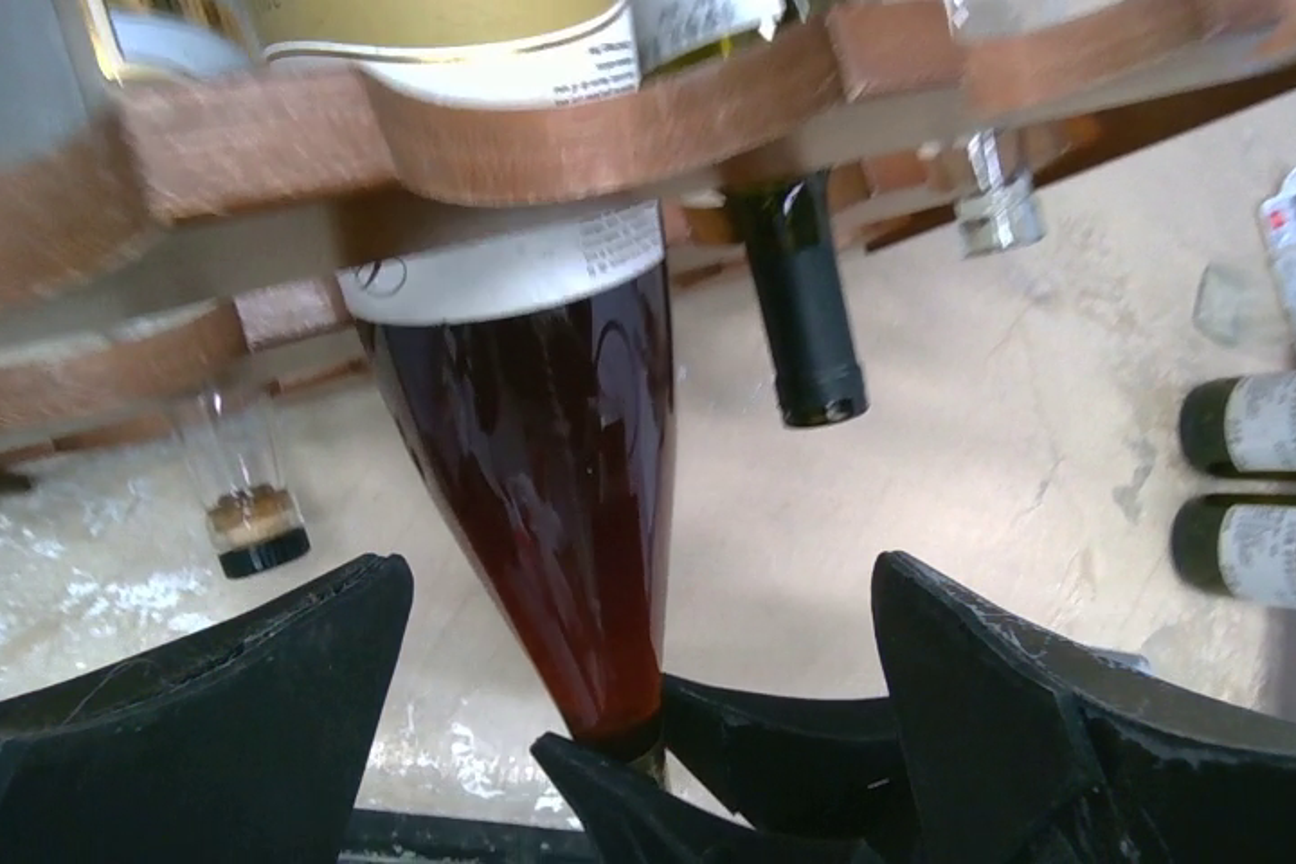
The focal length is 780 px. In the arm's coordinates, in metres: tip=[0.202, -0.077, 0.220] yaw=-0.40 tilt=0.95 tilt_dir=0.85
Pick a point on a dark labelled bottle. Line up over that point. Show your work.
Dark labelled bottle: at (701, 40)
Spot straight below the gripper: (557, 546)
Error right in the picture ≈ 0.032 m
Error up in the picture ≈ 0.133 m
Picture right, in the arm's axes = (cos(yaw), sin(yaw)) = (cos(-0.40), sin(-0.40)) = (0.921, -0.389)
Picture up, in the arm's axes = (-sin(yaw), cos(yaw)) = (0.389, 0.921)
Move = error right · picture right + error up · picture up = 0.032 · (0.921, -0.389) + 0.133 · (0.389, 0.921) = (0.081, 0.110) m
Target = tip + move = (0.202, -0.077) + (0.081, 0.110) = (0.283, 0.033) m
Distance to move = √(0.081² + 0.110²) = 0.137 m
Lined up already (within 0.02 m)? 0.137 ≥ 0.02, so no
